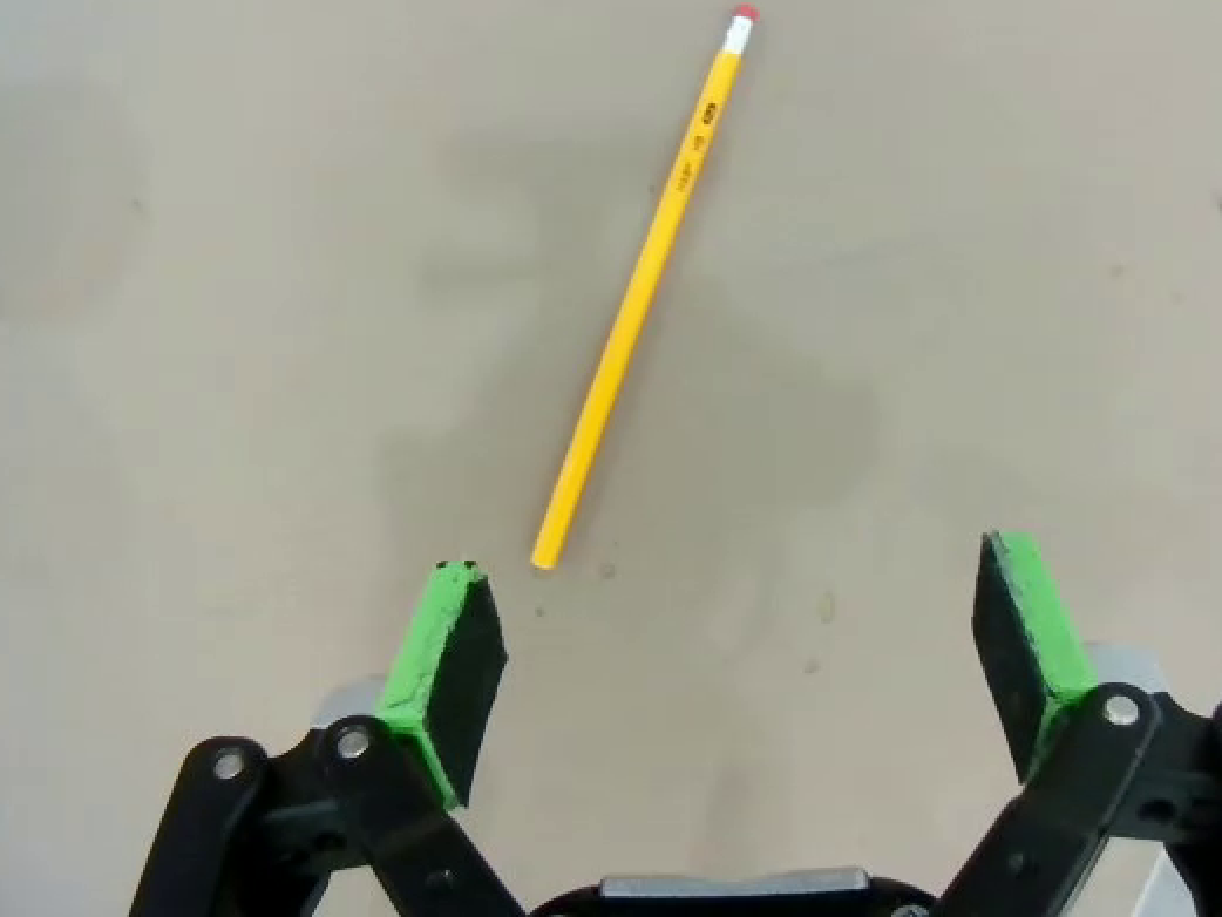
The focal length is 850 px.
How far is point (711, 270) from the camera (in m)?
0.265
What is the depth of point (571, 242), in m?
0.253
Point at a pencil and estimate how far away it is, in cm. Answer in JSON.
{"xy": [639, 296], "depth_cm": 25.7}
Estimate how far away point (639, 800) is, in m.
0.283
